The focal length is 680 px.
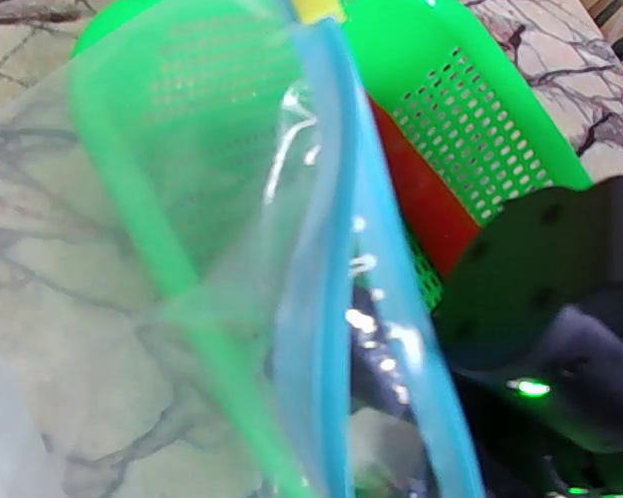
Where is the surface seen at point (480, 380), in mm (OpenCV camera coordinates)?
(40, 32, 157)

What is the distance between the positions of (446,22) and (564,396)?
0.31 metres

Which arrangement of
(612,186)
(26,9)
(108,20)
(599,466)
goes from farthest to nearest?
(26,9), (108,20), (599,466), (612,186)

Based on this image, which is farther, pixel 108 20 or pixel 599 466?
pixel 108 20

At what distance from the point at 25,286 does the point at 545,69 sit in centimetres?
50.2

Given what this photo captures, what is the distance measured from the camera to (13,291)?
1.002 ft

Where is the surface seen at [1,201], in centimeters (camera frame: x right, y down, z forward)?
(-16.1, -2.4, 32.0)

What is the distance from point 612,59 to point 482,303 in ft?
2.09

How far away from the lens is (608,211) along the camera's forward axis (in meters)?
0.14

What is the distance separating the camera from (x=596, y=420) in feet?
0.51

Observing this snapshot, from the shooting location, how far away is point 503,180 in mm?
411

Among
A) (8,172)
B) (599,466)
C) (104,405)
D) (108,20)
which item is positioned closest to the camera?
(599,466)

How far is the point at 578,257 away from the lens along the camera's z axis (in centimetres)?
14.4

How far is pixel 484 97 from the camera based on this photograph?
40.2cm

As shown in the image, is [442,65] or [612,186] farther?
[442,65]

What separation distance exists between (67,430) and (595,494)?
228 mm

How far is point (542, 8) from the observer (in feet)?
2.14

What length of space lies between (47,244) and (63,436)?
9.7 centimetres

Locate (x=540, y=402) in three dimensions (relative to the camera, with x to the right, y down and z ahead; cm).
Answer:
(5.6, 3.8, 15.5)

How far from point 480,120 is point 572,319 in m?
0.29

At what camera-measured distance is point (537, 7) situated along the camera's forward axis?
0.65 meters

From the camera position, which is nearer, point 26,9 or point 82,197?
point 82,197

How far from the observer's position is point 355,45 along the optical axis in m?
0.42
